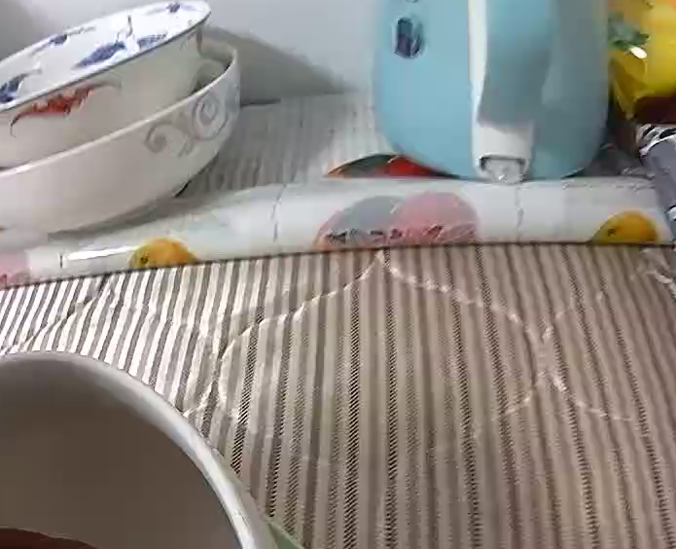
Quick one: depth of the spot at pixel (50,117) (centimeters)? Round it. About 27 cm
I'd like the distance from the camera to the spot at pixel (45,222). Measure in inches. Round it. About 12 in
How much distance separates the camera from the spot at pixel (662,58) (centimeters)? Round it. About 32 cm
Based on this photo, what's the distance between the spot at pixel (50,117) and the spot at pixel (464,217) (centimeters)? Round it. About 21 cm
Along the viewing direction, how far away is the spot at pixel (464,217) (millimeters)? About 292 mm
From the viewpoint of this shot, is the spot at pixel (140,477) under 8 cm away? No
